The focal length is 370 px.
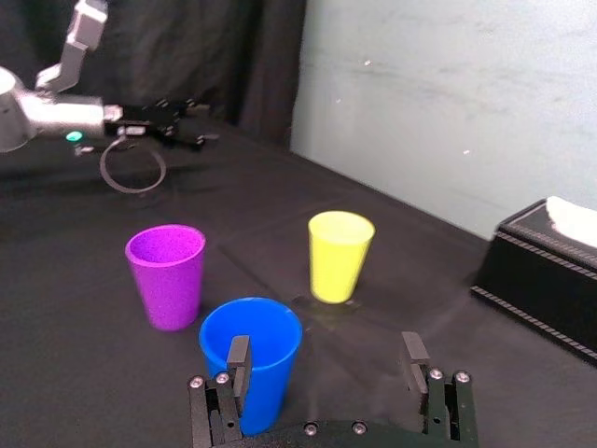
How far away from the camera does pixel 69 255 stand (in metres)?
0.424

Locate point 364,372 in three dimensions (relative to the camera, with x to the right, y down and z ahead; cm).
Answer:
(5.4, 12.4, 31.7)

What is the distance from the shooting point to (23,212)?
19.58 inches

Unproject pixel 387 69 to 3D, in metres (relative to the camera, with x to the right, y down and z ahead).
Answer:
(0.206, -0.387, 0.881)

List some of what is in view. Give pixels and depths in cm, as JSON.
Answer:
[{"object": "blue cup", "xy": [261, 344], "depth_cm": 27.9}, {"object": "black tissue box", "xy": [546, 272], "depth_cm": 35.3}, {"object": "purple cup", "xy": [168, 275], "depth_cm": 29.5}, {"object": "lime cup", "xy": [339, 257], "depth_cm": 35.1}]

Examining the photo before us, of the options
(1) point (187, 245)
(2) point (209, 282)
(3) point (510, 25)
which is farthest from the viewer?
(3) point (510, 25)

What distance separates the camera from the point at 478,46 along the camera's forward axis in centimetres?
71.5

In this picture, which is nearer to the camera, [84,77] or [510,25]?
[510,25]

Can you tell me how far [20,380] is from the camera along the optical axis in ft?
0.925

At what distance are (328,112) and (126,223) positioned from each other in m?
0.733

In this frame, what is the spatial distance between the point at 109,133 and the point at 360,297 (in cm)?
39.2

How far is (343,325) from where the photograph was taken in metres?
0.365

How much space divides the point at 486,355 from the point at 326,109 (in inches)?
34.21

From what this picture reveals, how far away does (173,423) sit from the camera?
263mm

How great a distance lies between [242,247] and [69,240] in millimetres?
213

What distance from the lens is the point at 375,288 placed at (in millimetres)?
419

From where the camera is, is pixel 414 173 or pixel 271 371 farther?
pixel 414 173

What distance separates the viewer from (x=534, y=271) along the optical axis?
1.183ft
